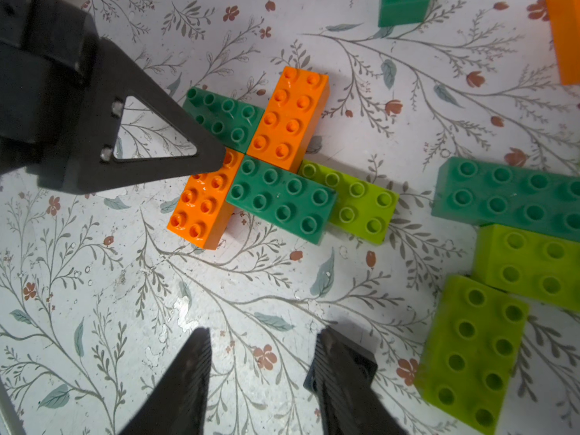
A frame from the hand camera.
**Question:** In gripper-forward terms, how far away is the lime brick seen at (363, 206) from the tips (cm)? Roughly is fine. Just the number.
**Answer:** 8

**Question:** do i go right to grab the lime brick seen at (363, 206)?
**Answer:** yes

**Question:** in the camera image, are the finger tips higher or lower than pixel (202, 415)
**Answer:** higher

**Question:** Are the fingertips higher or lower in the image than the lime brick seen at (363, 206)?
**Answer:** lower

